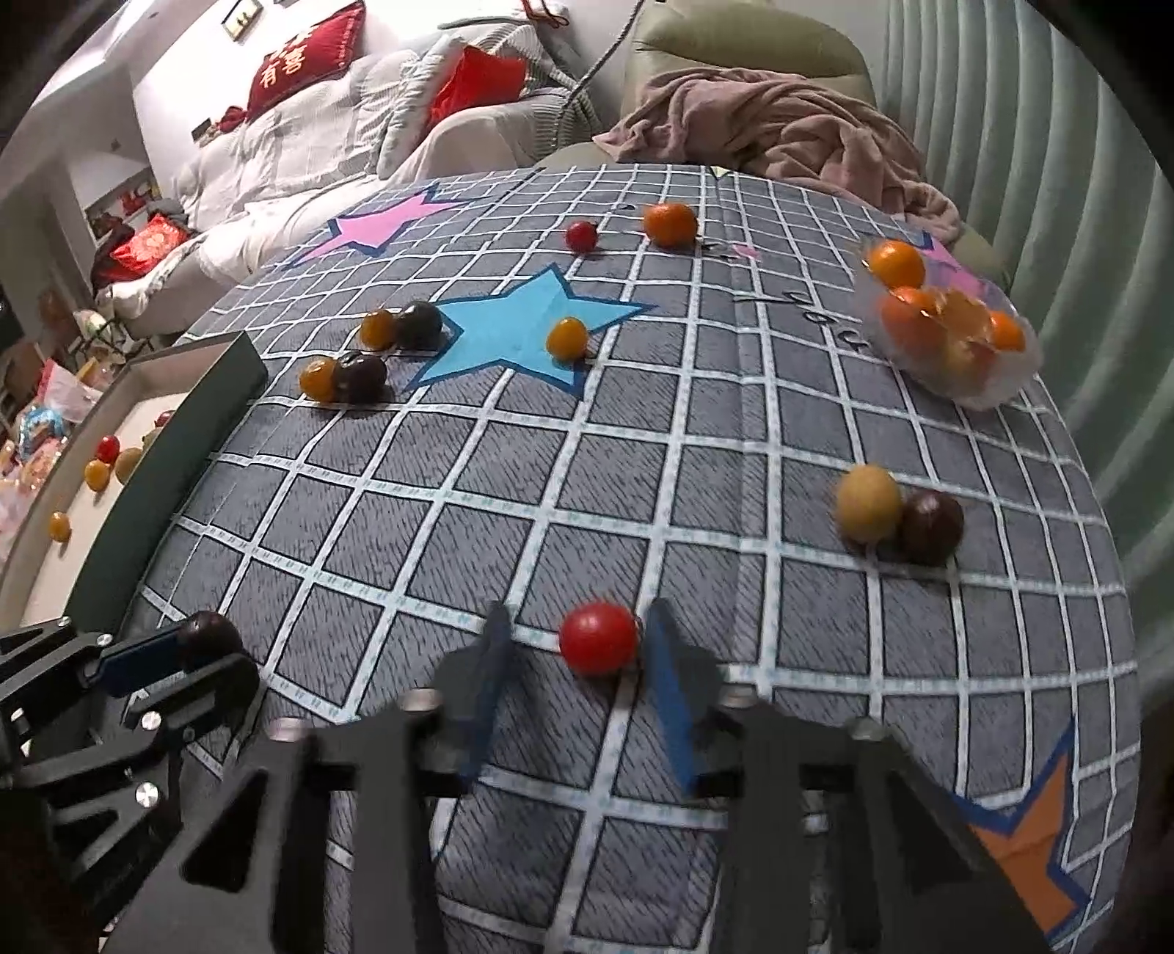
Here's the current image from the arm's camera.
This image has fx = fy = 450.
Leaving out the nearer of the red cherry tomato near <596, 634> and the small orange near <670, 223> to the camera, is the small orange near <670, 223> the one left? yes
At a constant speed, which of the small orange near <670, 223> or the red cherry tomato near <596, 634> would the camera reach later if heading straight for it? the small orange
